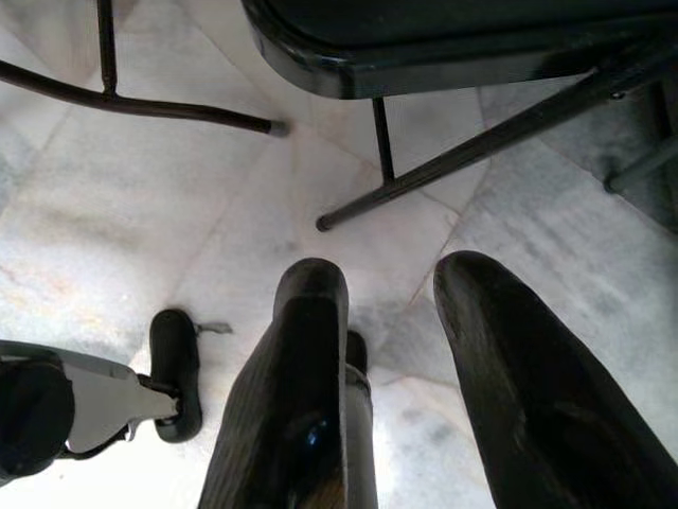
Is point [435, 71] more remote from the camera than the pale tiled floor located at [159, 213]? (Y/N)
N
how far away is point [237, 116] from the camera in this shot
I need it in cm.
It's 61.5 cm away.
Estimate the distance from the camera to point [638, 223]. I need it in cm.
Close to 64.1 cm.
Find the real distance, not the image one, between the pale tiled floor located at [159, 213] and point [298, 124]. I need it in cm.
About 25.8 cm.
Can you tell how much farther the camera is from point [178, 338] than from point [81, 413] (cm)?
Something like 26.2 cm.
What distance separates point [154, 161] from the camera (cm)?
That's 68.9 cm.
Work out how far point [435, 71] is from point [178, 338]. I need it in cm.
About 54.0 cm.
Let me check the distance from point [237, 116] to point [154, 161]. I need it in cm.
They're about 17.5 cm apart.
